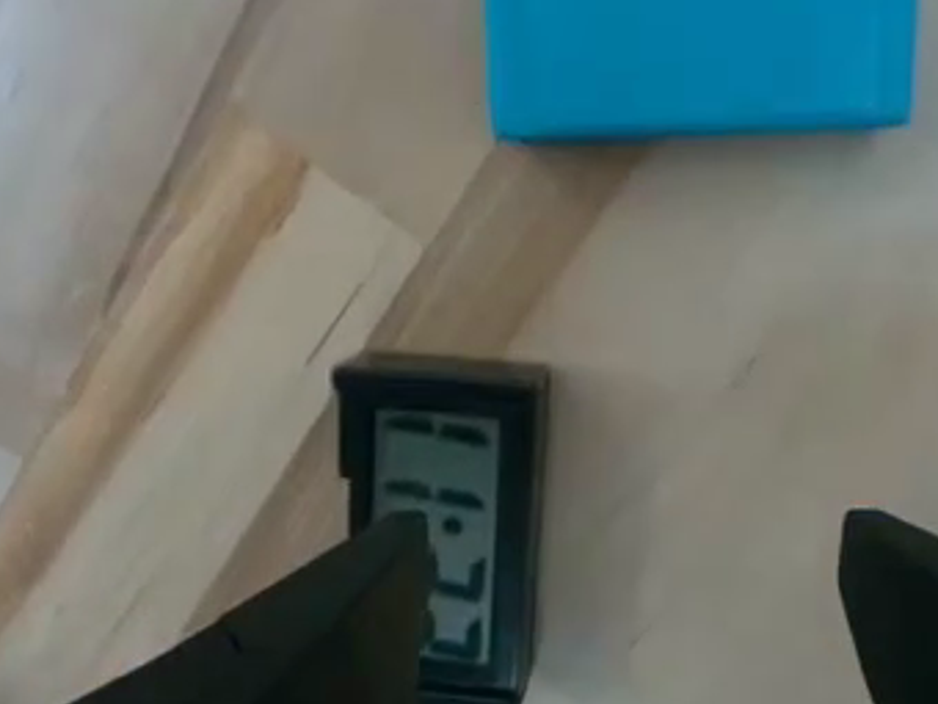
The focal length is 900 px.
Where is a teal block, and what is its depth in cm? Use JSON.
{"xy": [699, 6], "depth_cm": 12.1}
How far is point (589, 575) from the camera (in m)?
0.159
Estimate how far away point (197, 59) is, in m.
0.148
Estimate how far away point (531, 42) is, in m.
0.125
